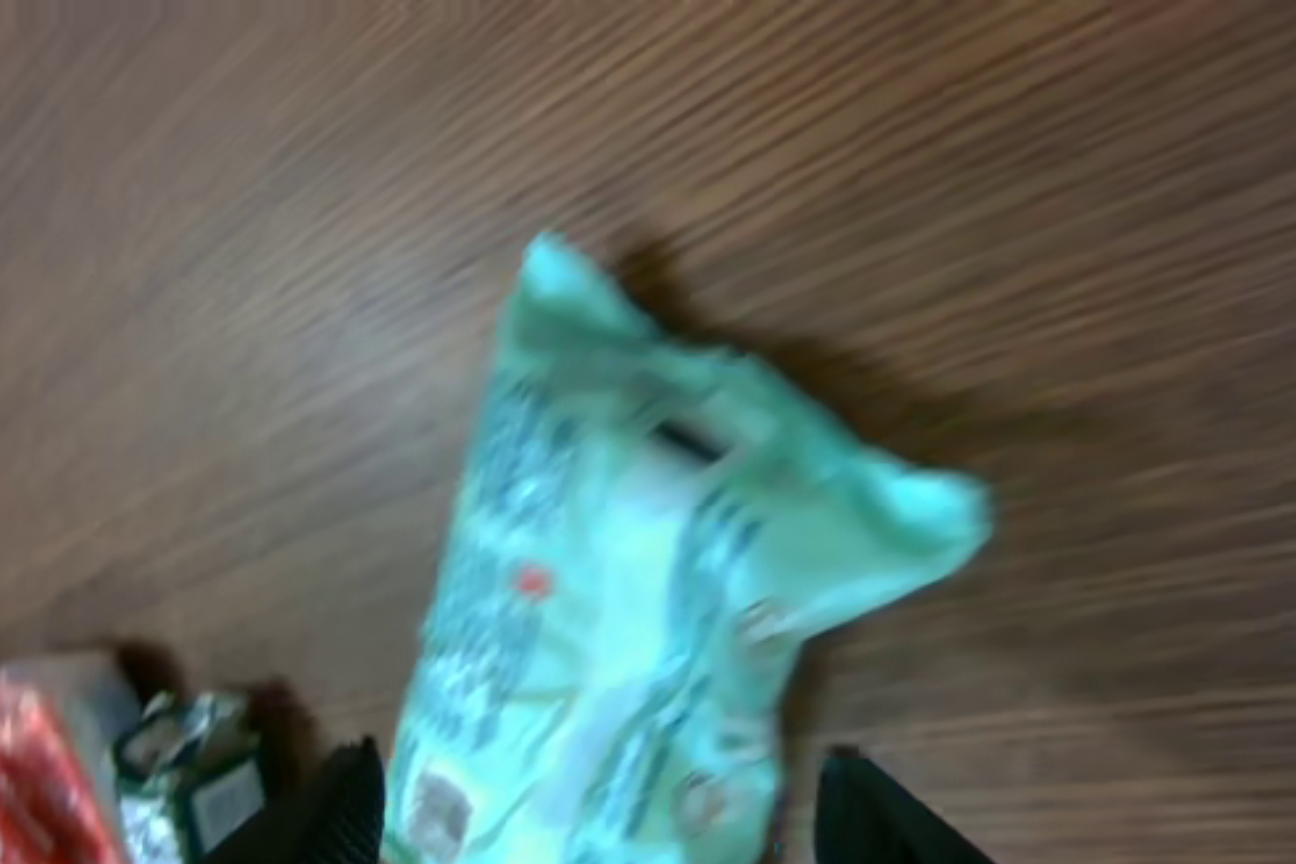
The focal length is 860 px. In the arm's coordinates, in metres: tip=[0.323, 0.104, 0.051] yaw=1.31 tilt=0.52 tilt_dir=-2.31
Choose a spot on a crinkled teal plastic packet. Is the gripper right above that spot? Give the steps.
Crinkled teal plastic packet: pixel (686, 522)
Going straight down, the gripper lands at: (695, 679)
Error right in the picture ≈ -0.001 m
Error up in the picture ≈ 0.024 m
Picture right, in the arm's axes = (cos(yaw), sin(yaw)) = (cos(1.31), sin(1.31)) = (0.258, 0.966)
Picture up, in the arm's axes = (-sin(yaw), cos(yaw)) = (-0.966, 0.258)
Move = error right × picture right + error up × picture up = -0.001 × (0.258, 0.966) + 0.024 × (-0.966, 0.258) = (-0.023, 0.005) m
New position = tip + move = (0.323, 0.104) + (-0.023, 0.005) = (0.300, 0.109) m
Distance to move = √((-0.023)² + 0.005²) = 0.024 m
Lined up (within 0.02 m)? 0.024 ≥ 0.02, so no
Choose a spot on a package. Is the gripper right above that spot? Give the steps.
Package: pixel (188, 759)
Going straight down, the gripper lands at: (695, 679)
Error right in the picture ≈ -0.129 m
Error up in the picture ≈ -0.055 m
Picture right, in the arm's axes = (cos(yaw), sin(yaw)) = (cos(1.31), sin(1.31)) = (0.258, 0.966)
Picture up, in the arm's axes = (-sin(yaw), cos(yaw)) = (-0.966, 0.258)
Move = error right × picture right + error up × picture up = -0.129 × (0.258, 0.966) + (-0.055) × (-0.966, 0.258) = (0.020, -0.139) m
New position = tip + move = (0.323, 0.104) + (0.020, -0.139) = (0.343, -0.035) m
Distance to move = √(0.020² + (-0.139)²) = 0.140 m
Lined up (within 0.02 m)? 0.140 ≥ 0.02, so no
